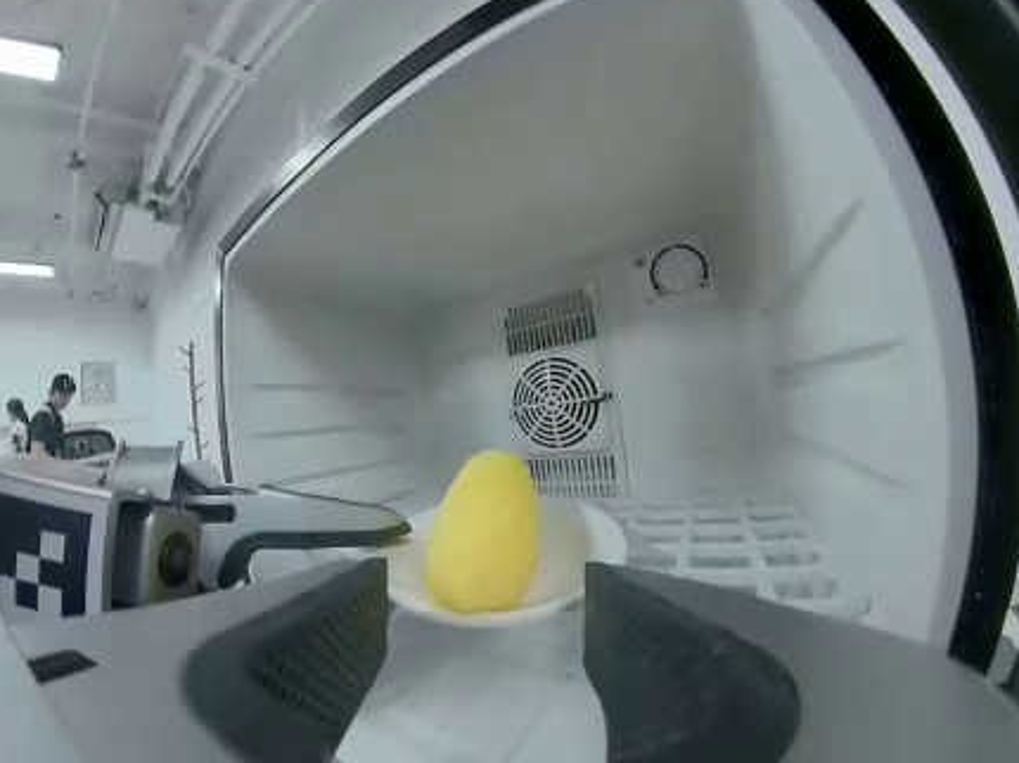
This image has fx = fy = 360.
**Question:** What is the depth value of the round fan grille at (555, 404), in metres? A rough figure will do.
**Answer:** 0.31 m

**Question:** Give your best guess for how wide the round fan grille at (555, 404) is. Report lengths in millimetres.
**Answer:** 82 mm

